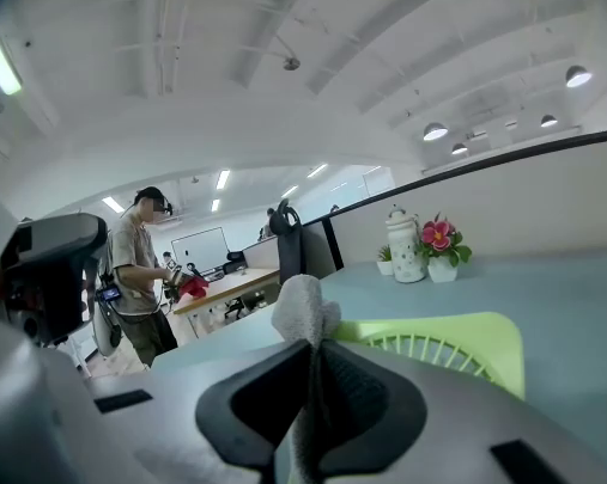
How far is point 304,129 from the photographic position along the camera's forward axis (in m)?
2.84

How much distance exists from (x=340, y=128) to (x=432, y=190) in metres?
3.61

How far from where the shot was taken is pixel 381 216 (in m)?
0.60

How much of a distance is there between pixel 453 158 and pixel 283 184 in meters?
5.32

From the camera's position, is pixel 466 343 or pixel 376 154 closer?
pixel 466 343

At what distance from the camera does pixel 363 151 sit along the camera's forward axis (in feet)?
11.82

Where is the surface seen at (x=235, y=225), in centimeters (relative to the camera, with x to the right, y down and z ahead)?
(-197.2, -48.6, 505.8)

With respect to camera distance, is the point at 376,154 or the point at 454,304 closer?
the point at 454,304

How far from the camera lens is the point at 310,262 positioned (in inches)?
40.00

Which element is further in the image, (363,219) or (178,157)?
(178,157)

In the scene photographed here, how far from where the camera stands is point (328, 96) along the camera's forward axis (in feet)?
9.99

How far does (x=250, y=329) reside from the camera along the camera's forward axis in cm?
42.1

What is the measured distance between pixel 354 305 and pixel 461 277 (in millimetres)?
251

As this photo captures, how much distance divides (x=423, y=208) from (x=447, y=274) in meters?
0.24

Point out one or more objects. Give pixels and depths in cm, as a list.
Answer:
- grey cloth [304, 308]: 11.1 cm

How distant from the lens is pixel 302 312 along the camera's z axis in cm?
11.1

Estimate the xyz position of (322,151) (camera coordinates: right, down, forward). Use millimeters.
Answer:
(325, -1641, 3026)

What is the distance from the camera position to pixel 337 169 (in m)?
5.44
